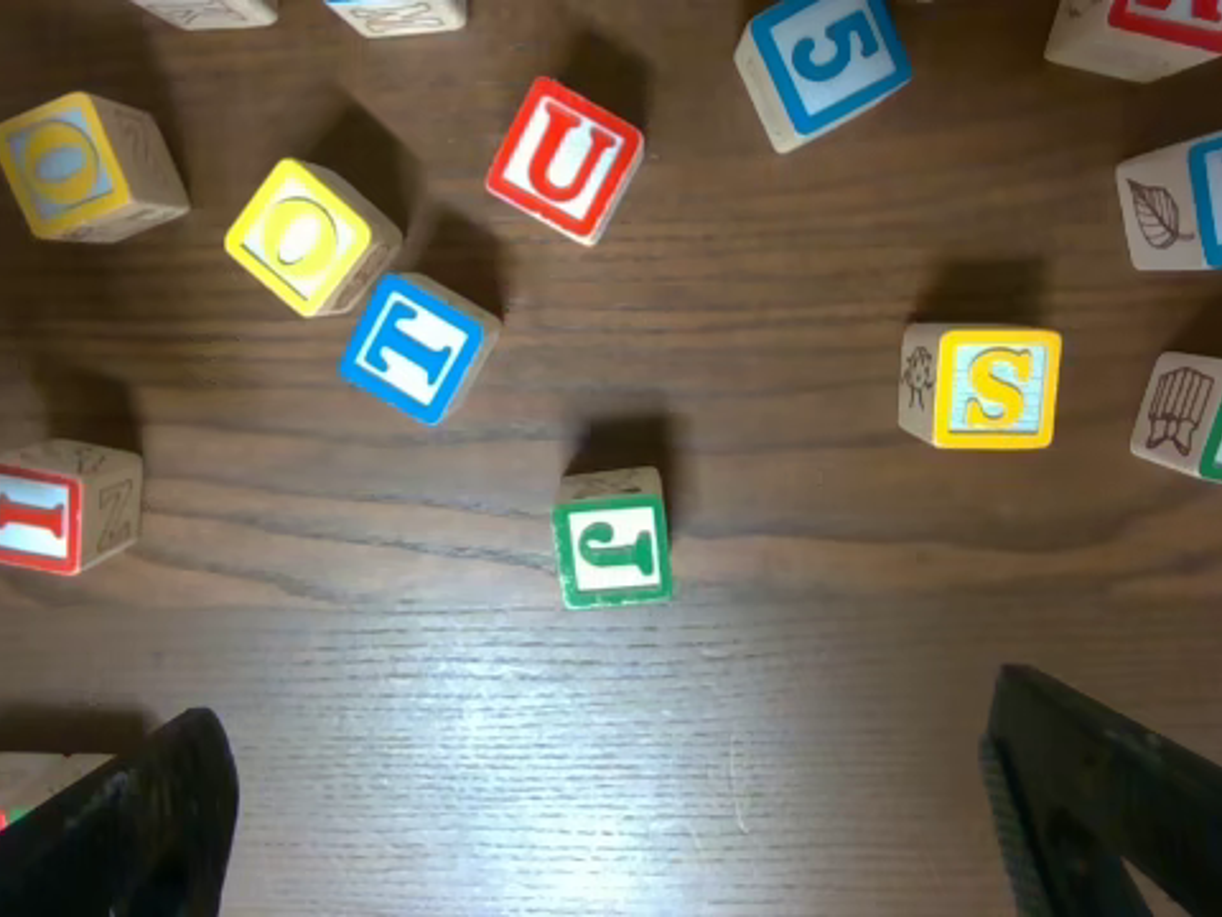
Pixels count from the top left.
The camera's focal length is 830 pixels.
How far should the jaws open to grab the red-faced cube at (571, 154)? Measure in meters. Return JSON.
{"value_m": 0.030}
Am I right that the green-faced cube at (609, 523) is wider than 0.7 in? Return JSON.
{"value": true}
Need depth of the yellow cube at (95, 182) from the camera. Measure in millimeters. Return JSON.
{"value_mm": 210}
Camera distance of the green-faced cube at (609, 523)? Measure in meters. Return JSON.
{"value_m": 0.221}
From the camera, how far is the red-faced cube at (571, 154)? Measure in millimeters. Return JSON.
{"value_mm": 201}
